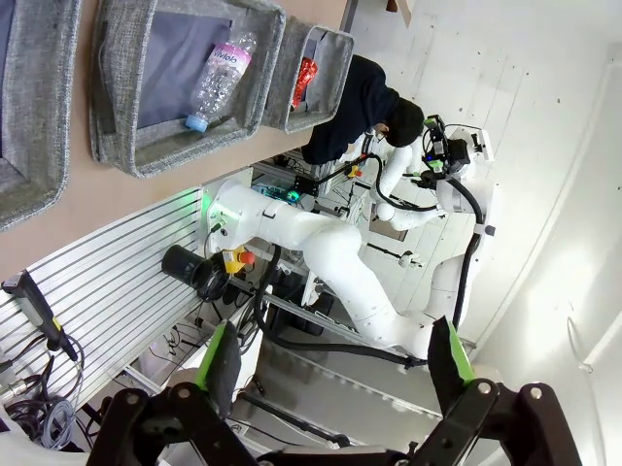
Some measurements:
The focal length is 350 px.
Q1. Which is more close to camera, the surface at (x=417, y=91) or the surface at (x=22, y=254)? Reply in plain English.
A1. Measured from the camera, the closer of the surface at (x=417, y=91) and the surface at (x=22, y=254) is the surface at (x=22, y=254).

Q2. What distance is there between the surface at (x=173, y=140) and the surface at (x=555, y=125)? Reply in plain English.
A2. The straight-line distance between the surface at (x=173, y=140) and the surface at (x=555, y=125) is 3.54 m.

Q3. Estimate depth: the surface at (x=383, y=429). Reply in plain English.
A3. The distance from the camera to the surface at (x=383, y=429) is 3.13 m.

